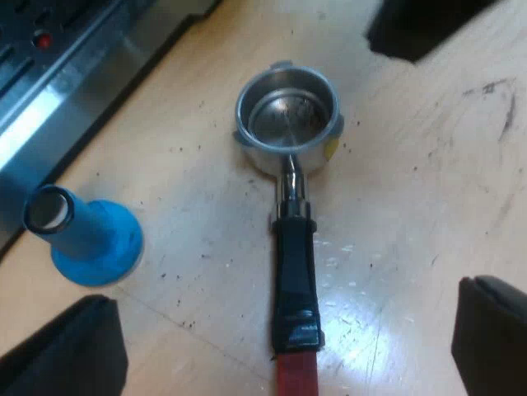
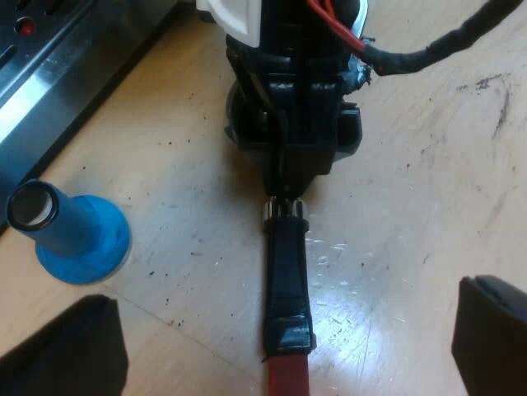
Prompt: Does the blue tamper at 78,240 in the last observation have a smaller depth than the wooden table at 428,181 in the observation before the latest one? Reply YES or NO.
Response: YES

